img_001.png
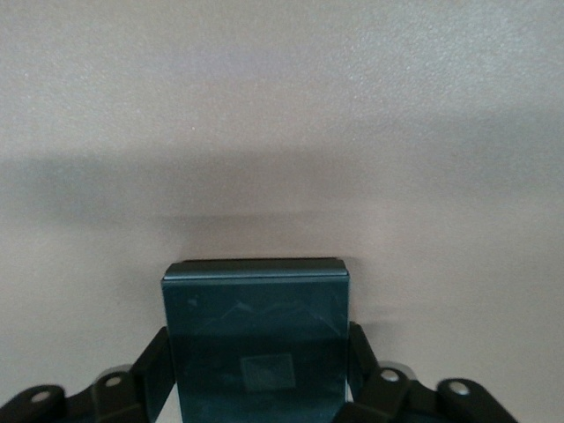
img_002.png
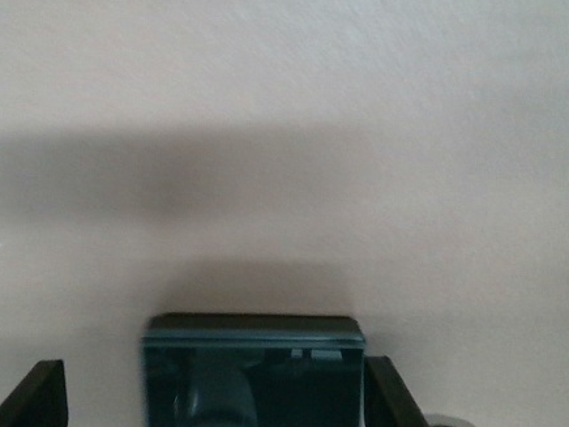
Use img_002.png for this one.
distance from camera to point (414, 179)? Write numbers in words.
sixteen centimetres
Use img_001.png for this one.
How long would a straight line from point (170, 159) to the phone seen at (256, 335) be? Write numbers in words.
eight centimetres
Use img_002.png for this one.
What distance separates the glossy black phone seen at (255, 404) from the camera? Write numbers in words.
sixteen centimetres
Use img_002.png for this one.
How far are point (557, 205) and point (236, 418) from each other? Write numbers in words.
twelve centimetres
